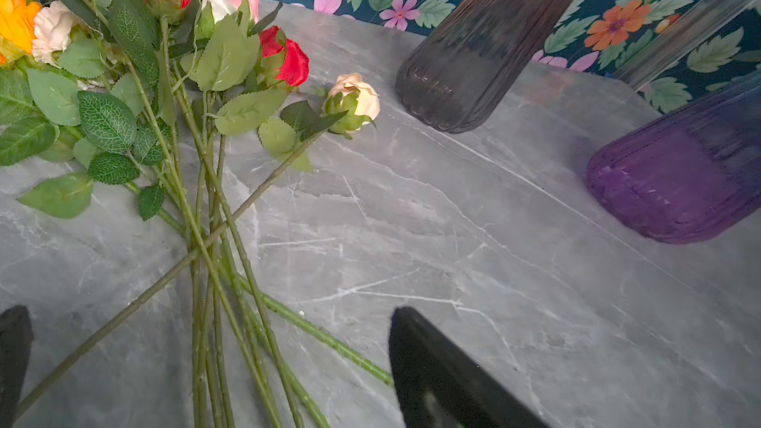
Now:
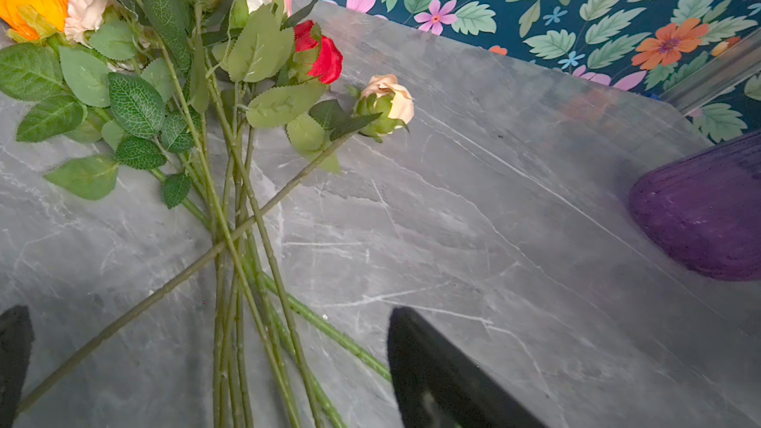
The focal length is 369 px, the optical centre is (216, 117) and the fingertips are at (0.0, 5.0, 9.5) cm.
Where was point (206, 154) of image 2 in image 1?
[178, 164]
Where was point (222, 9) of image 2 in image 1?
[189, 21]
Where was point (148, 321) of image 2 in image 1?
[127, 333]
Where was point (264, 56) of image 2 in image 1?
[231, 64]
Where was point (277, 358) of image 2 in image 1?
[255, 358]
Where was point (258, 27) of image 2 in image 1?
[223, 37]
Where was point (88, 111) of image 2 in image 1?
[60, 130]
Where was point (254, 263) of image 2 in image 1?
[229, 266]
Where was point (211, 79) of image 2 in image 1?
[181, 90]
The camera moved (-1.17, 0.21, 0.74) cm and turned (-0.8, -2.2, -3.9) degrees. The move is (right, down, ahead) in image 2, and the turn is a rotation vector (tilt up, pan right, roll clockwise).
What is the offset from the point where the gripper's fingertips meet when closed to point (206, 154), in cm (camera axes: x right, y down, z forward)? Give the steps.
Same point in image 1: (178, 164)
Lens distortion: small
Without the rotation = (178, 164) rotated by (0.8, 2.2, 3.9) degrees = (189, 156)
Parallax in x = 189 - 206 = -17 px
Pixels from centre = 189 - 216 = -27 px
Depth = (focal length * move right - pixels from centre * move ahead) / parallax = (369 * (-1.17) - (-27) * 0.74) / (-17) = (-431.73 - (-19.98)) / (-17) = -411.75 / (-17) = 24.2 cm
Right of the camera = (x - centre x) * depth / focal length = (206 - 216) * 24.2 / 369 = -0.7 cm
Down from the camera = (y - centre y) * depth / focal length = (154 - 117) * 24.2 / 369 = 2.4 cm
Offset = (right, down, depth) - fingertips = (-0.7, 2.4, 24.2) - (0.0, 5.0, 9.5) = (-0.7, -2.6, 14.7) cm
Between the fingers? no
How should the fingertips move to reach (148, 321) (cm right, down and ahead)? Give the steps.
Same point in image 1: (127, 333)
Lens distortion: small, but non-square pixels can throw off triangulation
Depth by eye: about 20.2 cm
Right of the camera: about -3.7 cm
Down from the camera: about 10.5 cm
Offset = (right, down, depth) - fingertips = (-3.7, 10.5, 20.2) - (0.0, 5.0, 9.5) = (-3.7, 5.5, 10.7) cm
Between the fingers? no
